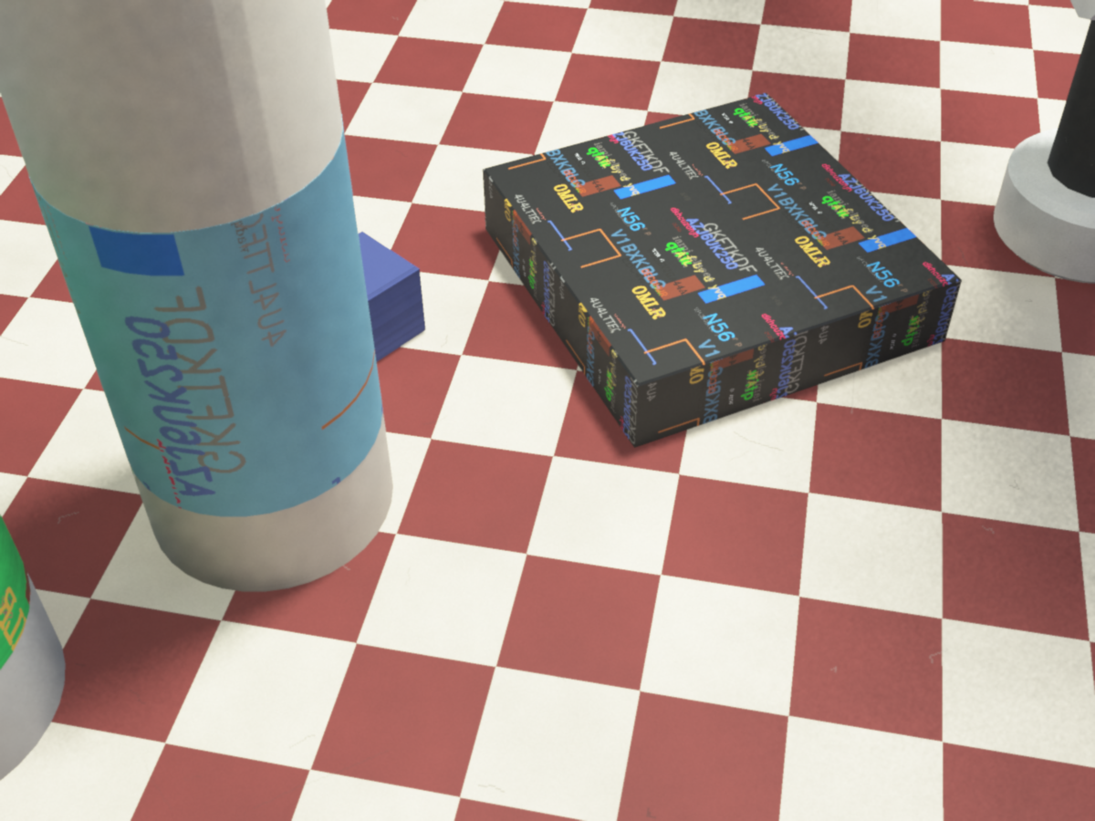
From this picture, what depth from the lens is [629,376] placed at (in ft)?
1.589

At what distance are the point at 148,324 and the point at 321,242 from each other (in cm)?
5.3

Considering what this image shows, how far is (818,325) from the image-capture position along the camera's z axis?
0.501 meters

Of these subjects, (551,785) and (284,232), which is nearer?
(284,232)

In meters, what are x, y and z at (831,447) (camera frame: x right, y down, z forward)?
(0.107, 0.014, 0.503)

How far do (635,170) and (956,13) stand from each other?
0.882ft

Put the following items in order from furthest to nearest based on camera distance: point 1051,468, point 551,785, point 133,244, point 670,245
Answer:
point 670,245 > point 1051,468 > point 551,785 > point 133,244

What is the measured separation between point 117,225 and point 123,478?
17.1cm

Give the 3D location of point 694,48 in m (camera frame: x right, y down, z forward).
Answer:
(0.078, -0.191, 0.705)

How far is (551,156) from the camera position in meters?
0.579

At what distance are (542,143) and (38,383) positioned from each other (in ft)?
0.850

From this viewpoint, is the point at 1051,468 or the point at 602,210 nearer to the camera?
the point at 1051,468

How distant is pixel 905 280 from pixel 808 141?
0.322ft

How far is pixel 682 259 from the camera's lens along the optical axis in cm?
52.9

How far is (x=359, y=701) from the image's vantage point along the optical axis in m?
0.427

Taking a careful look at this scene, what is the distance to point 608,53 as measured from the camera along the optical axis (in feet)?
2.307

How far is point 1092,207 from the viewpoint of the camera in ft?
1.797

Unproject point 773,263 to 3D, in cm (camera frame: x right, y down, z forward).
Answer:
(8.9, -5.8, 52.6)

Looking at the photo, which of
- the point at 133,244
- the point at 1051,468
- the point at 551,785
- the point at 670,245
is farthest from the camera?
the point at 670,245

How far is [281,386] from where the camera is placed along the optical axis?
39.6 cm

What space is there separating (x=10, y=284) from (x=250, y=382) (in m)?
0.240

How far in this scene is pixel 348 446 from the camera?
17.08 inches

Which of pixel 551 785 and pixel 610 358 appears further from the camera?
pixel 610 358
